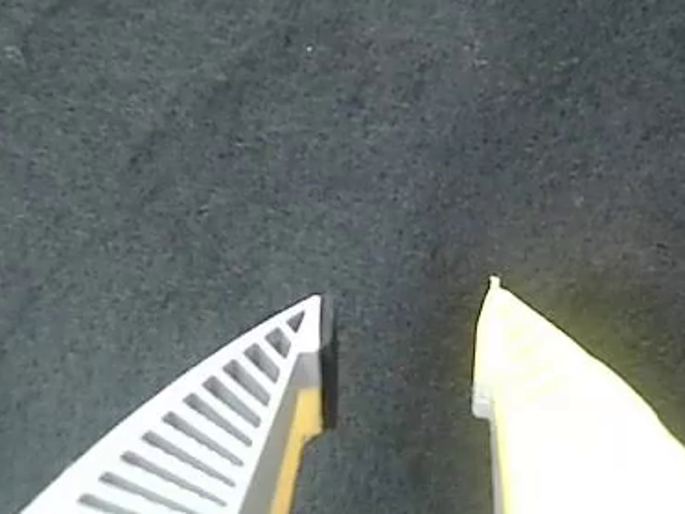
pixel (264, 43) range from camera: 15.6 cm
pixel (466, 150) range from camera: 14.7 cm
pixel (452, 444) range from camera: 14.7 cm
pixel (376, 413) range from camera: 15.0 cm
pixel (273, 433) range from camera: 10.2 cm
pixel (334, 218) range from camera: 15.2 cm
